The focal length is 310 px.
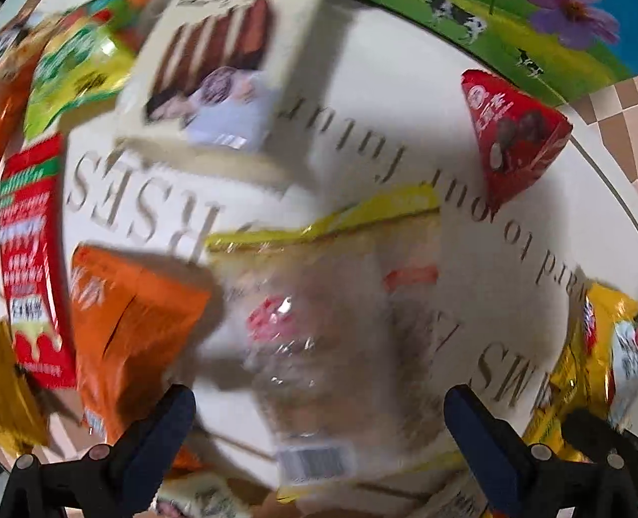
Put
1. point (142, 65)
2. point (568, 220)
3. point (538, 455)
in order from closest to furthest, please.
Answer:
1. point (538, 455)
2. point (142, 65)
3. point (568, 220)

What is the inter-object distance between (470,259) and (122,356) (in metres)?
0.139

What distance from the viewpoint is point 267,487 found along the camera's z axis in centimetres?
12.0

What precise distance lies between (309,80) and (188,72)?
0.043 m

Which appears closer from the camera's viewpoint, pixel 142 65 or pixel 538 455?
pixel 538 455

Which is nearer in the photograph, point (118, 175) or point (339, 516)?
point (118, 175)

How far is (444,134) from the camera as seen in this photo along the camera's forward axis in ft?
0.340

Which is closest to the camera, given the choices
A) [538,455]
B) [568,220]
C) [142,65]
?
[538,455]

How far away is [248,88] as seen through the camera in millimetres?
87

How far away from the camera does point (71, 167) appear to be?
0.318ft

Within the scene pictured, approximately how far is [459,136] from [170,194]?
0.110 m

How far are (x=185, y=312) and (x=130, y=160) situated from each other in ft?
0.208

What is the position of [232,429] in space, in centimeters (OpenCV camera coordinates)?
(-3.8, 7.2, 11.5)

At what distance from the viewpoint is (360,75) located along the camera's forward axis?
0.327 ft

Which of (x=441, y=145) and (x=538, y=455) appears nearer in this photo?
(x=538, y=455)

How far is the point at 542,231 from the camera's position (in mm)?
108

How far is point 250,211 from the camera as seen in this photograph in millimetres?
104

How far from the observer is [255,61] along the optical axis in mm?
87

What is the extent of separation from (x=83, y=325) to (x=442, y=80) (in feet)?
0.576

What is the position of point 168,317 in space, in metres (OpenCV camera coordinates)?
(-0.055, 0.020, 0.103)

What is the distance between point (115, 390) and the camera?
96mm

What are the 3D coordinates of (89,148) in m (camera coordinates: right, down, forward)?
(-0.094, -0.049, 0.096)
